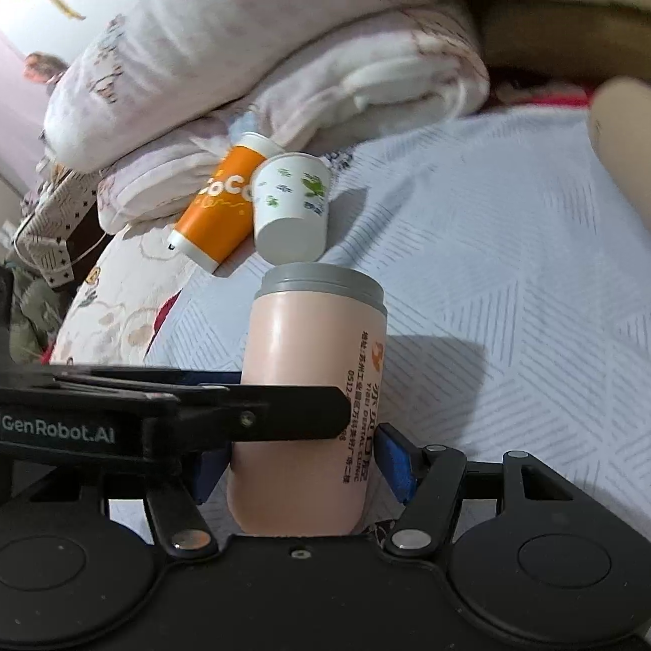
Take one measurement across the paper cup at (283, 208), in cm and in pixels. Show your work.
Physical span: about 5.5 cm
Opposite edges: (253, 210), (327, 206)
Span in pixels = sqrt((327 - 253)^2 + (210 - 206)^2) = 74 px
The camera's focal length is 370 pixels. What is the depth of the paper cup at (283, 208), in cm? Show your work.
Depth = focal length * physical span / span in pixels = 370 * 5.5 / 74 = 27.5 cm
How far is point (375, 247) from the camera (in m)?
0.25
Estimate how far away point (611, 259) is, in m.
0.15
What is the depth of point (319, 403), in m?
0.11
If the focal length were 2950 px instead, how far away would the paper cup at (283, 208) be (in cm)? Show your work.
Depth = focal length * physical span / span in pixels = 2950 * 5.5 / 74 = 219.3 cm
